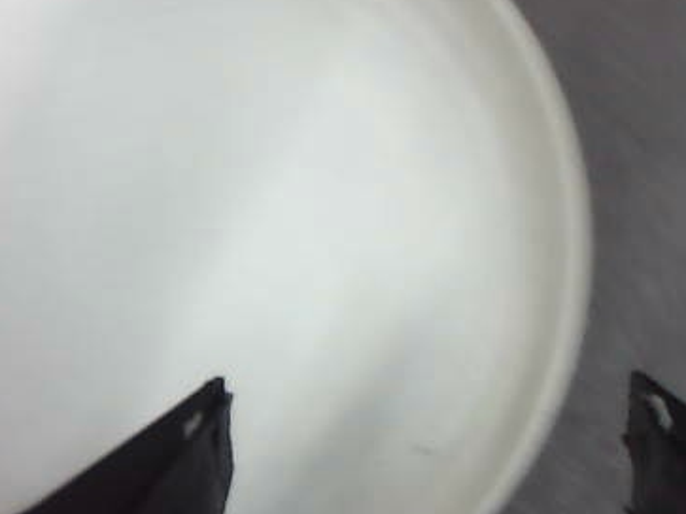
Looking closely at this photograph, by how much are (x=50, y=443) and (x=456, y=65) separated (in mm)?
145

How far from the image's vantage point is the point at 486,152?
0.748ft

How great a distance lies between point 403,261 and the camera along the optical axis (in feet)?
0.745

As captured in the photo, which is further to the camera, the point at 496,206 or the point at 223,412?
the point at 496,206

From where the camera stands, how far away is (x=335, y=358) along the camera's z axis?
0.226 m

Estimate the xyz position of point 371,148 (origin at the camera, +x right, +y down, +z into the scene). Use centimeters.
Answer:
(0.8, -2.9, 23.1)

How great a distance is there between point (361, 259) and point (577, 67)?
79 millimetres

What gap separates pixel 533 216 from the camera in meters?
0.225

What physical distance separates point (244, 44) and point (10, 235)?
0.080 m

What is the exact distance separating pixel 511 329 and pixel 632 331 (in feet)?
0.104

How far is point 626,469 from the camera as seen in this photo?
0.216 metres

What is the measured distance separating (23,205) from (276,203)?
68 mm

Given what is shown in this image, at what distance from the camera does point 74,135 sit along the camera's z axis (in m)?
0.240

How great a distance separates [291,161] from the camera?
0.764 feet

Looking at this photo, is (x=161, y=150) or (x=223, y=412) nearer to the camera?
(x=223, y=412)

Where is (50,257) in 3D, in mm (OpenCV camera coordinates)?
(-77, 0, 238)

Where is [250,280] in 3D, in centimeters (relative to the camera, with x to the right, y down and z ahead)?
(-2.4, 0.6, 23.0)

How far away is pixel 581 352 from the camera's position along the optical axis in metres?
0.220

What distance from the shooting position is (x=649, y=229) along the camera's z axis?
8.71 inches

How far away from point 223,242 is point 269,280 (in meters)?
0.016
